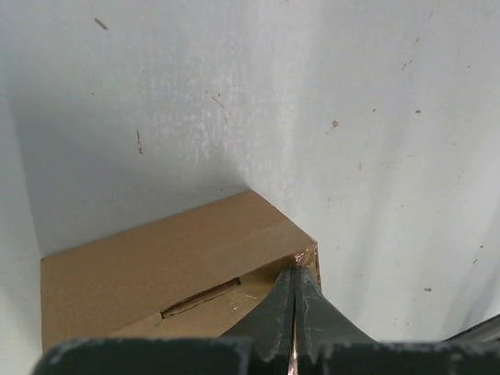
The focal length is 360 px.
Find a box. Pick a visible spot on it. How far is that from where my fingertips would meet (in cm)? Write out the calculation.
Where the fingertips would meet: pixel (293, 266), depth ≈ 14.9 cm
Box: pixel (185, 274), depth ≈ 13.6 cm
Forward = object depth - fingertip depth = 13.6 - 14.9 = -1.3 cm
Right of the fingertips ≈ -4.1 cm
Down from the fingertips ≈ 0.1 cm
Total distance = sqrt(forward^2 + right^2 + down^2) = sqrt((-1.3)^2 + (-4.1)^2 + 0.1^2) = 4.3 cm
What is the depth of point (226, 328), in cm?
14.3
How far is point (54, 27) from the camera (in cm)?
12.3
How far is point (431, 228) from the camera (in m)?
0.305
